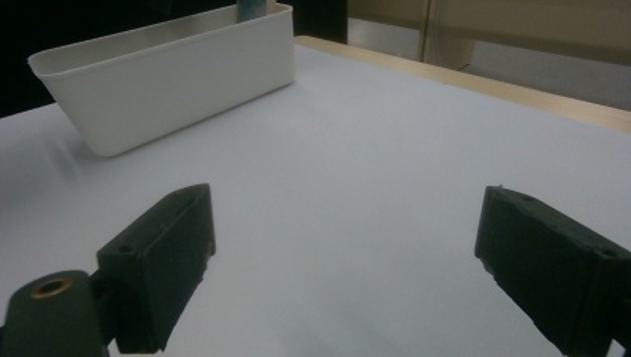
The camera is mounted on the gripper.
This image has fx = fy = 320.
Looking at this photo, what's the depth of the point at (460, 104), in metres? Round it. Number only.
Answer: 0.37
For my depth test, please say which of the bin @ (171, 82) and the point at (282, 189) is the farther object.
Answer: bin @ (171, 82)
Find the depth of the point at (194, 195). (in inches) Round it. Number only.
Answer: 3
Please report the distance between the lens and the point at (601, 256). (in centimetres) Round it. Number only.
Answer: 6
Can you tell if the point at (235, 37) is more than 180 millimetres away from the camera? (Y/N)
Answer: Y
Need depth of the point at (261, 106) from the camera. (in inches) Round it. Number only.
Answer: 16
